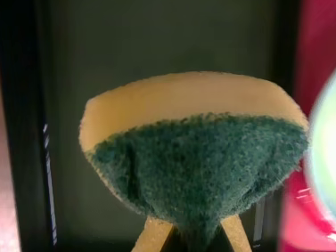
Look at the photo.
- does the sponge at pixel (194,161) sit further than 11 cm away from the lens
Reply YES or NO.
- NO
- I need the actual distance from pixel (105,25) to the sponge at pixel (194,161), not the on-screen one.
- 17.6 cm
- Please tell me the depth of pixel (105,25) as seen from the camera.
- 21.6 cm
- What is the depth value of pixel (317,233)?
- 23.7 cm
- which is nearer, pixel (313,65) or pixel (106,225)
- Pixel (313,65)
